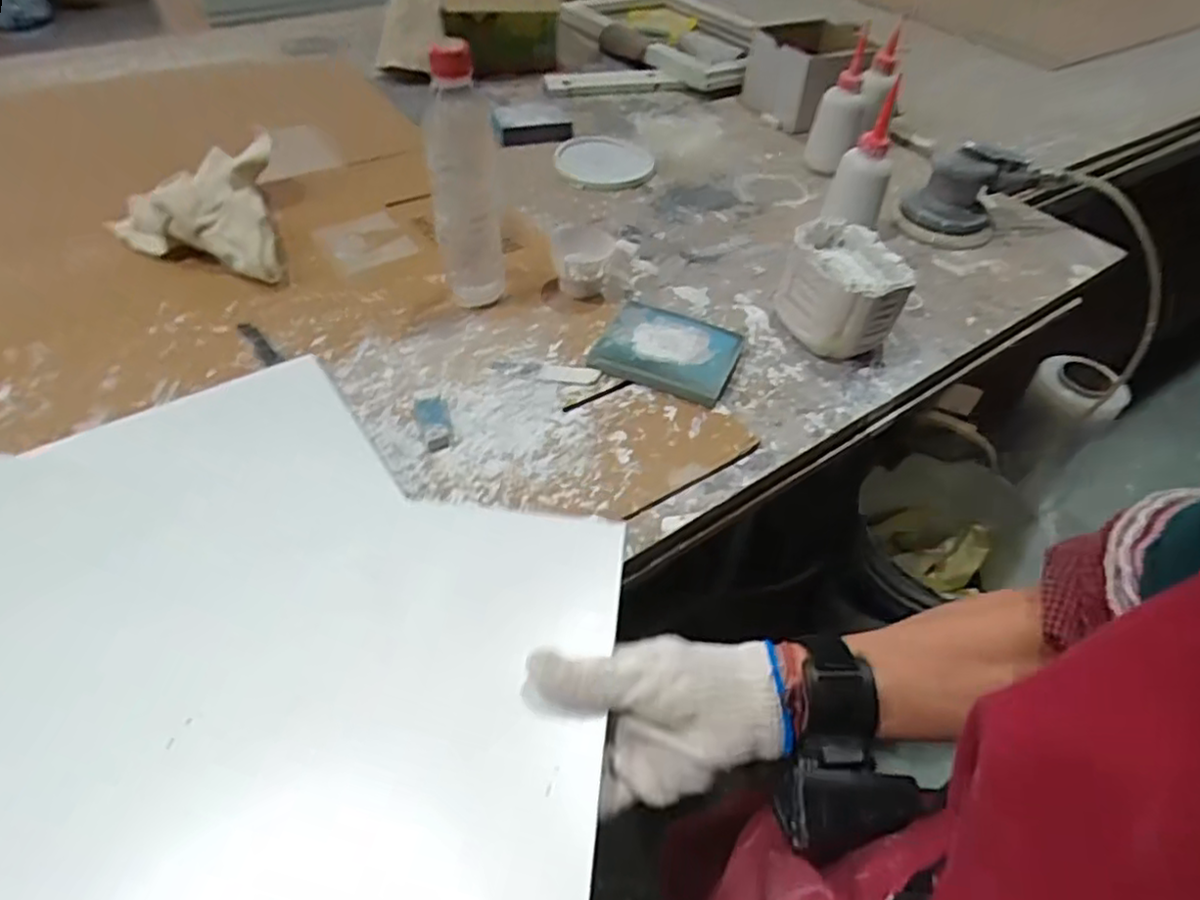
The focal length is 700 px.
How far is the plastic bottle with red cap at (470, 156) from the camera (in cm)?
60.0
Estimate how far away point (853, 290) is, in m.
0.610
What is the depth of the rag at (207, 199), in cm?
69.9
